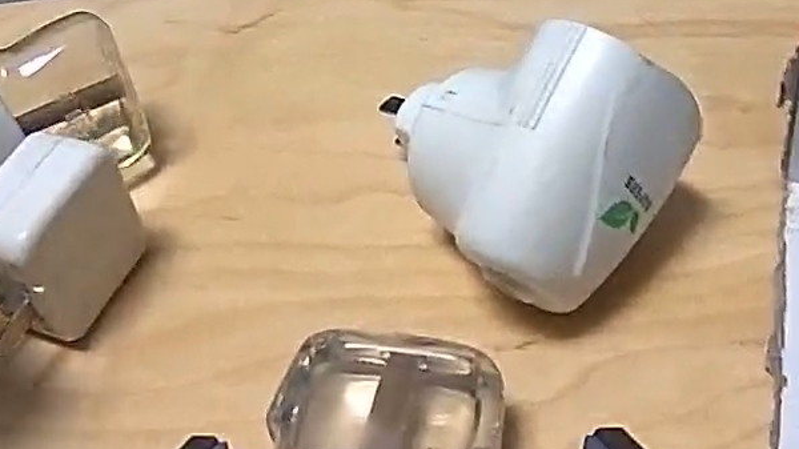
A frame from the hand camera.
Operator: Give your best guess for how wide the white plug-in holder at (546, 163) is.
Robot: roughly 54 mm
